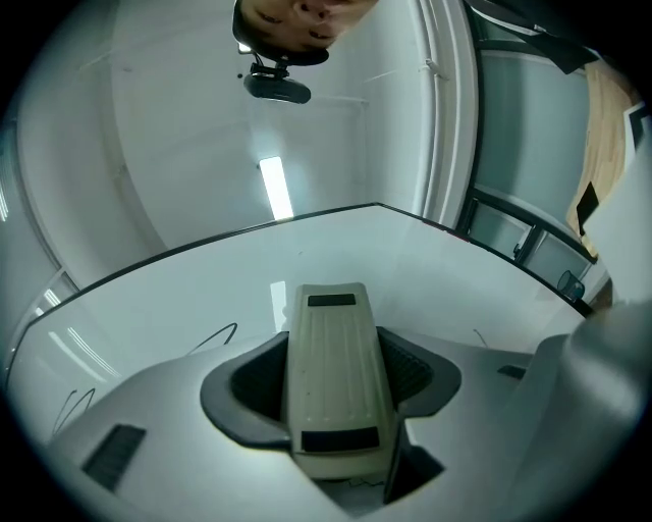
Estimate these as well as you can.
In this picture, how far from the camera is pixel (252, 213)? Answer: Approximately 1.64 metres.
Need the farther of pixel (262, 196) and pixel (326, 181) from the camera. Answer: Pixel (326, 181).
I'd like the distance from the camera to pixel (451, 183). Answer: Approximately 1.26 metres.
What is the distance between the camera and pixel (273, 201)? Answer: Approximately 1.33 metres.
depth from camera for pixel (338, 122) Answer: Approximately 1.51 metres.
